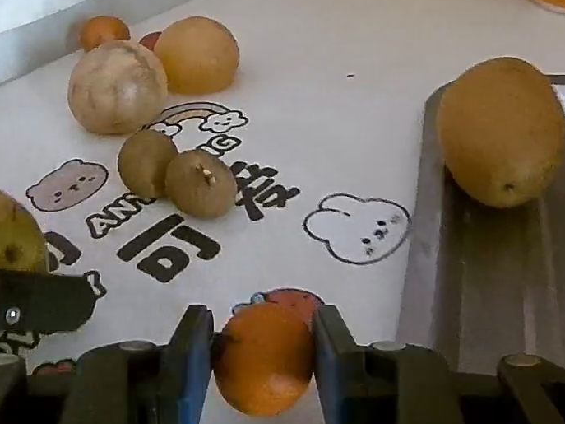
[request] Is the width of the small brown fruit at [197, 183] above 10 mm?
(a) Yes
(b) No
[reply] a
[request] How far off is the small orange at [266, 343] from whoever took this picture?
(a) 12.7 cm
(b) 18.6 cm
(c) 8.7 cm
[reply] a
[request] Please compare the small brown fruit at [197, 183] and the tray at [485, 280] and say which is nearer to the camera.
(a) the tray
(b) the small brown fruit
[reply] a
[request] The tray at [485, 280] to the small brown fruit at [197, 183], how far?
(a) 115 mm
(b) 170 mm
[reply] a
